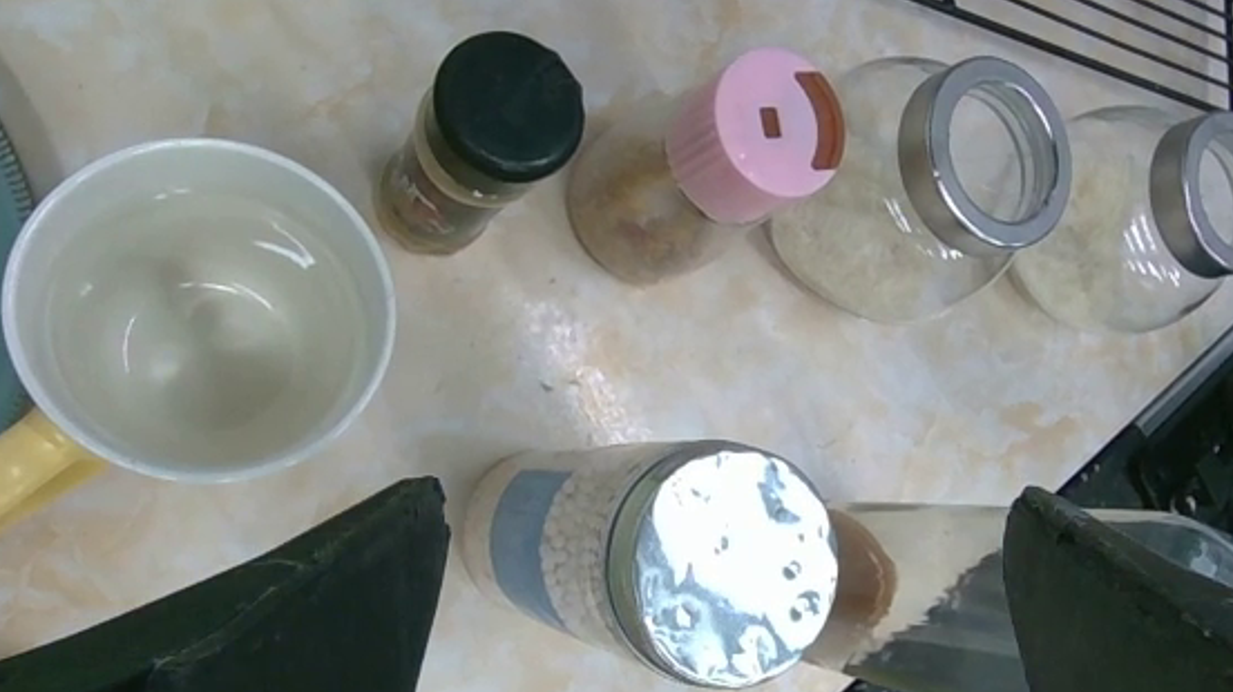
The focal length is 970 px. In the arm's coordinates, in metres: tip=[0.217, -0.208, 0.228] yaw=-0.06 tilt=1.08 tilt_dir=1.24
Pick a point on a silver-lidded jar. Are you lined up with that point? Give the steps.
Silver-lidded jar: pixel (648, 543)
Spot straight below the gripper: (437, 519)
Error right in the picture ≈ 0.017 m
Error up in the picture ≈ -0.006 m
Picture right, in the arm's axes = (cos(yaw), sin(yaw)) = (cos(-0.06), sin(-0.06)) = (0.998, -0.060)
Picture up, in the arm's axes = (-sin(yaw), cos(yaw)) = (0.060, 0.998)
Move = error right × picture right + error up × picture up = 0.017 × (0.998, -0.060) + (-0.006) × (0.060, 0.998) = (0.017, -0.007) m
Target = tip + move = (0.217, -0.208) + (0.017, -0.007) = (0.234, -0.215) m
Distance to move = √(0.017² + (-0.007)²) = 0.018 m
Lined up (within 0.02 m)? 0.018 < 0.02, so yes
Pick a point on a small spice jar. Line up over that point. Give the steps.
Small spice jar: pixel (499, 117)
Spot straight below the gripper: (437, 519)
Error right in the picture ≈ -0.010 m (measured in the arm's xy plane; from this camera angle, the point appears right of the landing spot)
Error up in the picture ≈ 0.104 m
Picture right, in the arm's axes = (cos(yaw), sin(yaw)) = (cos(-0.06), sin(-0.06)) = (0.998, -0.060)
Picture up, in the arm's axes = (-sin(yaw), cos(yaw)) = (0.060, 0.998)
Move = error right × picture right + error up × picture up = -0.010 × (0.998, -0.060) + 0.104 × (0.060, 0.998) = (-0.004, 0.104) m
Target = tip + move = (0.217, -0.208) + (-0.004, 0.104) = (0.213, -0.104) m
Distance to move = √((-0.004)² + 0.104²) = 0.104 m
Lined up before moving (within 0.02 m)? 0.104 ≥ 0.02, so no
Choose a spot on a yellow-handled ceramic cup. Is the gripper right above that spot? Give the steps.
Yellow-handled ceramic cup: pixel (195, 284)
Spot straight below the gripper: (437, 519)
Error right in the picture ≈ -0.082 m
Error up in the picture ≈ 0.073 m
Picture right, in the arm's axes = (cos(yaw), sin(yaw)) = (cos(-0.06), sin(-0.06)) = (0.998, -0.060)
Picture up, in the arm's axes = (-sin(yaw), cos(yaw)) = (0.060, 0.998)
Move = error right × picture right + error up × picture up = -0.082 × (0.998, -0.060) + 0.073 × (0.060, 0.998) = (-0.077, 0.078) m
Target = tip + move = (0.217, -0.208) + (-0.077, 0.078) = (0.140, -0.130) m
Distance to move = √((-0.077)² + 0.078²) = 0.110 m
Lined up (within 0.02 m)? 0.110 ≥ 0.02, so no
